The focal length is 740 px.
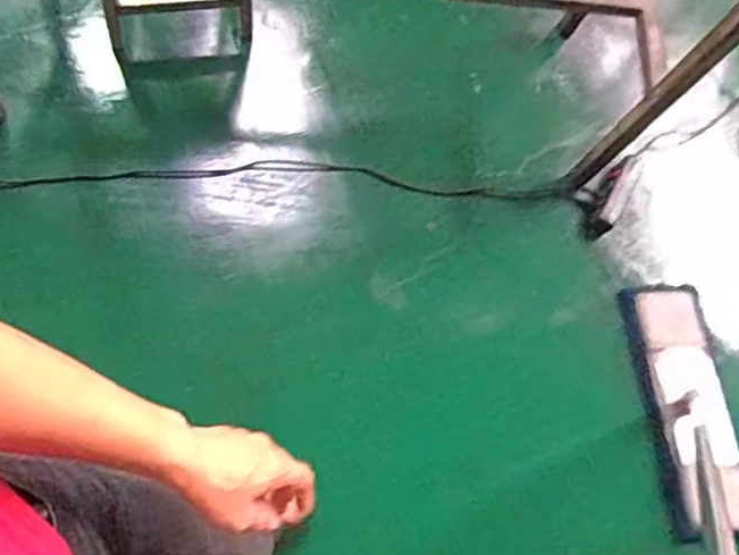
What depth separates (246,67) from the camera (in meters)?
1.570

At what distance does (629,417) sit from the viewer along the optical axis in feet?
4.651

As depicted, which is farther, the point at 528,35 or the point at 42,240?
the point at 528,35

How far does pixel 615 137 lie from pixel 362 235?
47.4 cm

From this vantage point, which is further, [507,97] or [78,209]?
[507,97]

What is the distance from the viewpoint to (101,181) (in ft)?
4.572

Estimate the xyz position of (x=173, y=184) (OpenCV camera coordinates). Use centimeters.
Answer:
(-39.1, -18.4, 141.5)

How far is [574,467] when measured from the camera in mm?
1404

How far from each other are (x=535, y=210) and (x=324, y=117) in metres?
0.478

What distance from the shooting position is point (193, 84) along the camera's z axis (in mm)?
1571

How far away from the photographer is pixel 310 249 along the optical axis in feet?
4.652

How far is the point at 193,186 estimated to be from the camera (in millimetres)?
1420

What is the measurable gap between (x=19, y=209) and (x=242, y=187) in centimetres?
43.7

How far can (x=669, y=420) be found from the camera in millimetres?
1406

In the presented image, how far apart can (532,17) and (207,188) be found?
773mm

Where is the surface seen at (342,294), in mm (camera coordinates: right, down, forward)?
(-57, 28, 1418)

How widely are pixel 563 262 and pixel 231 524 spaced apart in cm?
109.1

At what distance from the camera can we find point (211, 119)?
163.9 cm

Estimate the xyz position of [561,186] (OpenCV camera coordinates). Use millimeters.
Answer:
(373, -188, 1537)

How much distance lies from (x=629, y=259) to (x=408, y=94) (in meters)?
0.536

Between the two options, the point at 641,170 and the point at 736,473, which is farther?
the point at 641,170
